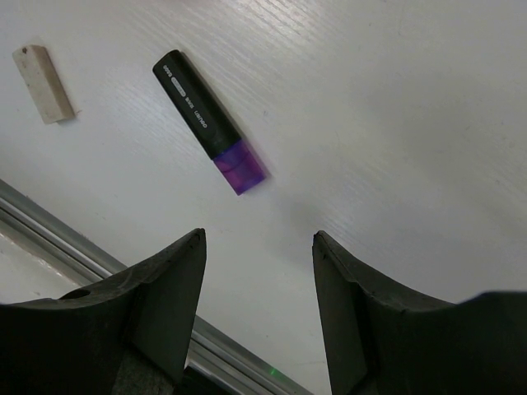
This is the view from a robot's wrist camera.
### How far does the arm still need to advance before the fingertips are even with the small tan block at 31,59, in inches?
~5.6 in

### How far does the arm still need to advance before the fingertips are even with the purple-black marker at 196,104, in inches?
~4.1 in

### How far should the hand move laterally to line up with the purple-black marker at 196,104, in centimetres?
4.4 cm left

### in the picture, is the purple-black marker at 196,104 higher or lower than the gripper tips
higher

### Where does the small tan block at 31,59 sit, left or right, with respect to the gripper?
left

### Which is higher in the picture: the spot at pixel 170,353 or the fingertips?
the fingertips

